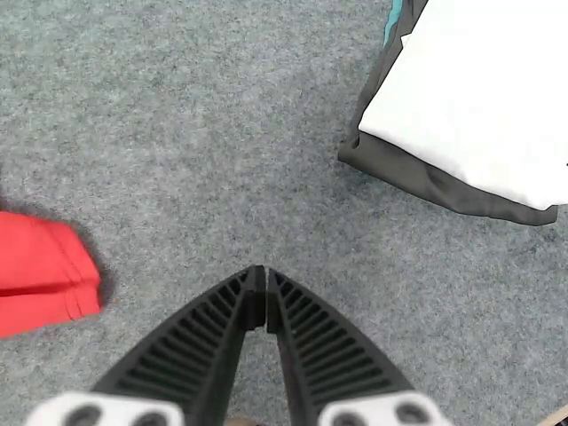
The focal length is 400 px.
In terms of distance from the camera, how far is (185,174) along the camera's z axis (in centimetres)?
28.8

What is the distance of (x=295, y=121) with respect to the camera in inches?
12.13

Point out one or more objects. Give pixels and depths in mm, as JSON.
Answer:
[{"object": "folded white cloth shirt", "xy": [479, 98], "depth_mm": 265}, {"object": "folded dark grey cloth shirt", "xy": [426, 185], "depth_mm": 276}]

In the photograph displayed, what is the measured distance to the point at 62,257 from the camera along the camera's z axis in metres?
0.259

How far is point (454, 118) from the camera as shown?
0.266 metres

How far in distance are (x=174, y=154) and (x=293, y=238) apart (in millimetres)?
106

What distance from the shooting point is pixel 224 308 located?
11.5 centimetres

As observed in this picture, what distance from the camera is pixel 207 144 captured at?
11.65 inches

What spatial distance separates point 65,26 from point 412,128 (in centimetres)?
27.6

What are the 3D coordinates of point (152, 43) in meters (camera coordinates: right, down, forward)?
(-0.110, -0.133, 0.315)

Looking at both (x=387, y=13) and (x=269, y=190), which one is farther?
(x=387, y=13)

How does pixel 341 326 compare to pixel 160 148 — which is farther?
pixel 160 148

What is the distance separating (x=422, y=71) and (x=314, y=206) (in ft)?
0.387

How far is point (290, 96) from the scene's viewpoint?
0.314m

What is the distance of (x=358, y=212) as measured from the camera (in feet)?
0.958

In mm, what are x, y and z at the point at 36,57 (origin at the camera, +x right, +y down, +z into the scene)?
(-193, -118, 303)

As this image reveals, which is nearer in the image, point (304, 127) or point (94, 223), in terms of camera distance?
point (94, 223)

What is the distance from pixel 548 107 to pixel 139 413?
0.291 m
